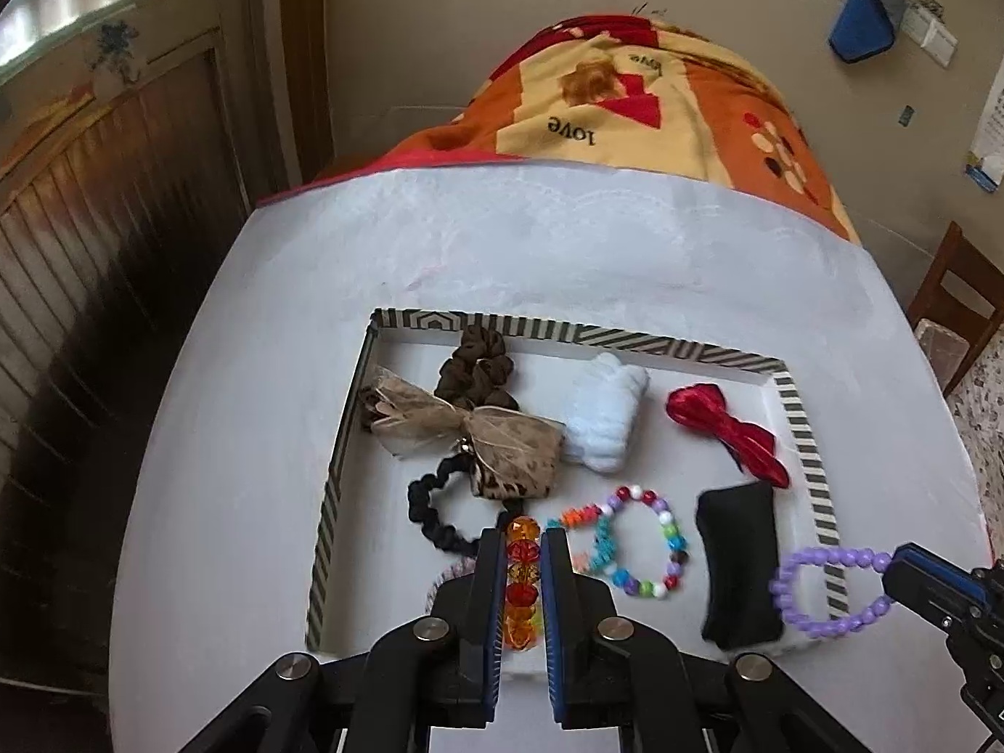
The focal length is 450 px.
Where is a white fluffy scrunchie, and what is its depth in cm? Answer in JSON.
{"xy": [607, 393], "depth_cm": 27.7}
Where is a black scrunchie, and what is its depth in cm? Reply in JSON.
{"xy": [442, 534], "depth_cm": 24.5}
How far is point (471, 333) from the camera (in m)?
0.30
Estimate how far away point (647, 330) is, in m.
0.37
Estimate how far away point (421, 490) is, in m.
0.25
